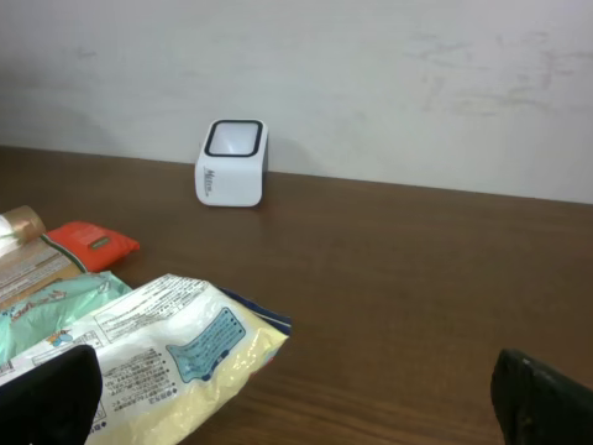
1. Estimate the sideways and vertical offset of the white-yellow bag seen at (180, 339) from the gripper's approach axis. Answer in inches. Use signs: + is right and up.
-3.3, -5.1
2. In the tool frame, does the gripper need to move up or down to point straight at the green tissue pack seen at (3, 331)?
down
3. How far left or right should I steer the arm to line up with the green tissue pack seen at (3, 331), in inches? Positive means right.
-8.4
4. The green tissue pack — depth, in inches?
11.4
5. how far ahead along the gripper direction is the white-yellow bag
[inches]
6.3
